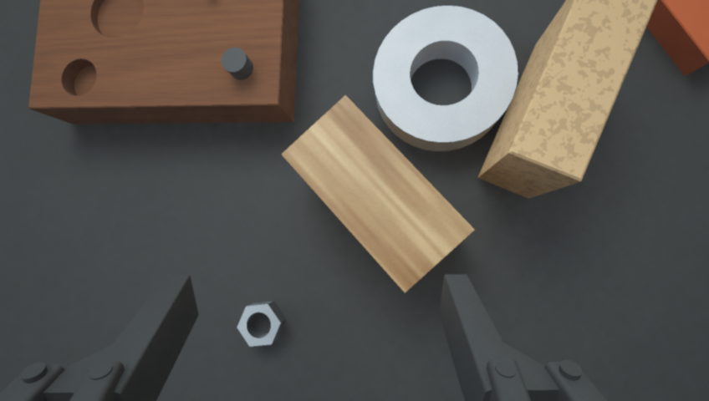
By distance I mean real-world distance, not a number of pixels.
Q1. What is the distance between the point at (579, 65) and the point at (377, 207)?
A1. 9 centimetres

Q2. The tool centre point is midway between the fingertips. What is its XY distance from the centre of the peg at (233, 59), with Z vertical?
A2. 11 centimetres

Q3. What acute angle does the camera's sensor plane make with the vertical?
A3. 81 degrees

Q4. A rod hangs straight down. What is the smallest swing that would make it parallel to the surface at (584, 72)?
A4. 90 degrees

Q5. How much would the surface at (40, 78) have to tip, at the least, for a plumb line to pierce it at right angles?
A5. 0 degrees

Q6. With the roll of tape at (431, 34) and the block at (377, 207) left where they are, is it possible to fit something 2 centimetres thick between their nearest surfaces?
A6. no

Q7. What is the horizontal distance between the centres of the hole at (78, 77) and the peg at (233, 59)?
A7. 9 centimetres

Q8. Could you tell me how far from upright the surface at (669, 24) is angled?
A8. 0 degrees

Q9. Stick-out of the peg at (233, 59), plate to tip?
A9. 1 centimetre

